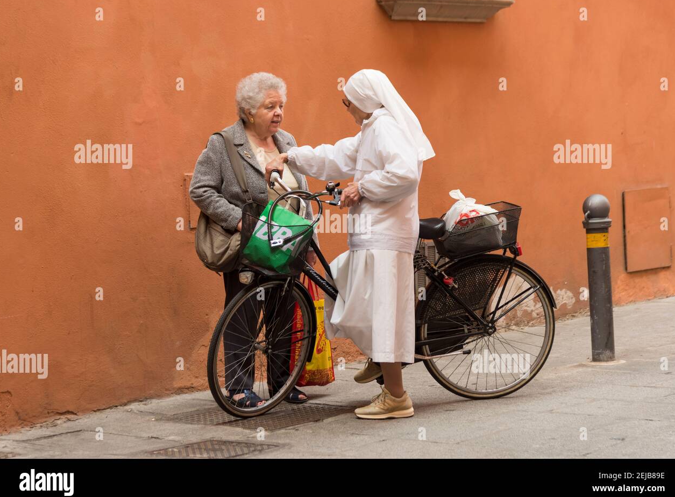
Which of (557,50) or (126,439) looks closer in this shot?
(126,439)

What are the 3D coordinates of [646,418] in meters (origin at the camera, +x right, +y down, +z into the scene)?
(1.54, 0.85, 4.92)

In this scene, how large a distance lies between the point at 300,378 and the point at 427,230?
3.76 feet

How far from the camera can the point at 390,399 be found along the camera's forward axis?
5236 millimetres

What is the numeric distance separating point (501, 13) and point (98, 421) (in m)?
4.76

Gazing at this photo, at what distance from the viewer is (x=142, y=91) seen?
5.94 meters

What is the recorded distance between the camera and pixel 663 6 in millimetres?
9558

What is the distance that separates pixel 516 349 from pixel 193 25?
2905mm

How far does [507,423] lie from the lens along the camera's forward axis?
4972 mm

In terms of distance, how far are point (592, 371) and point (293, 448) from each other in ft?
7.99

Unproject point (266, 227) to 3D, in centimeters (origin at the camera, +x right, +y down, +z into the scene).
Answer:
(-36, -11, 506)

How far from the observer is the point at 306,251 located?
524 centimetres

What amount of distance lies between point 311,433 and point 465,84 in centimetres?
389

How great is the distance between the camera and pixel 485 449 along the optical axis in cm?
449

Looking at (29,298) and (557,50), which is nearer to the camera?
(29,298)

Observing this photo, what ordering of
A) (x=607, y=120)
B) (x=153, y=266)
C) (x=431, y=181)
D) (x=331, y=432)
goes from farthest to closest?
(x=607, y=120), (x=431, y=181), (x=153, y=266), (x=331, y=432)

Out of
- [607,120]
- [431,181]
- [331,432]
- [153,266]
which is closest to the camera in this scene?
[331,432]

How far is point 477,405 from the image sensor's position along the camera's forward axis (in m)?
5.46

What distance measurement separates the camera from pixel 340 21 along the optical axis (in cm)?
708

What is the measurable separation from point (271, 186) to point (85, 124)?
1.17 meters

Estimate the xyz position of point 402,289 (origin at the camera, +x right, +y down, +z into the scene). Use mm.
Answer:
(338, 213, 5170)

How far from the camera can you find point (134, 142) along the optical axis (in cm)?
589
